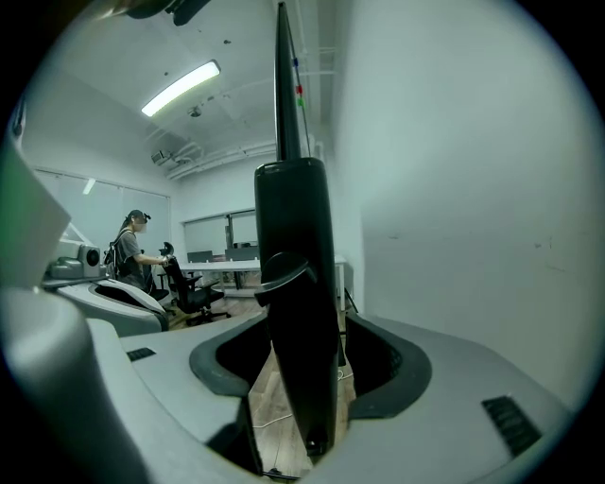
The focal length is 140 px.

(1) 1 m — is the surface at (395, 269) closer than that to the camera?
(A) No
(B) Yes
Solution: B
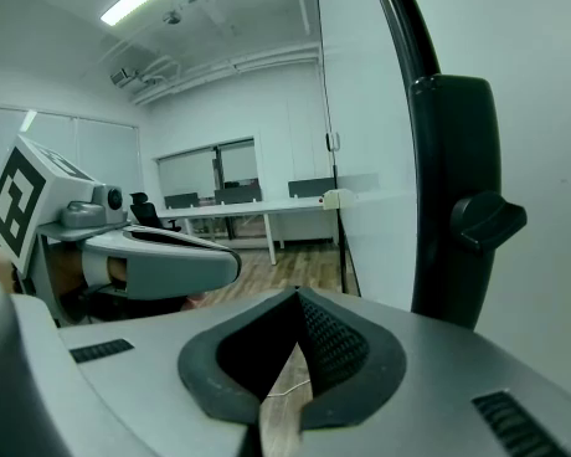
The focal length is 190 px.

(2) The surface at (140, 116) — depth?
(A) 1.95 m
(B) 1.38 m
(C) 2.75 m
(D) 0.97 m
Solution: C
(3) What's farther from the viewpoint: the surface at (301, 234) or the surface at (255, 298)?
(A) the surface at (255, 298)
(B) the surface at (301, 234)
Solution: B
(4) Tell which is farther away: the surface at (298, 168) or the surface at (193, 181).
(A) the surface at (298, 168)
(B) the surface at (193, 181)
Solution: B
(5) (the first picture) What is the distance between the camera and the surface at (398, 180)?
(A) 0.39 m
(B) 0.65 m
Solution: B
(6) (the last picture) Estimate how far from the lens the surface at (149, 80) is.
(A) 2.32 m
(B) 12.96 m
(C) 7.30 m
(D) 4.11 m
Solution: A
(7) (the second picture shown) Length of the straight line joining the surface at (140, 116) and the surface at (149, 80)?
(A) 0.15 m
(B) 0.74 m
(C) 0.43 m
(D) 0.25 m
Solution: B
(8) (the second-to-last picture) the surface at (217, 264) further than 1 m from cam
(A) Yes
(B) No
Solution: A
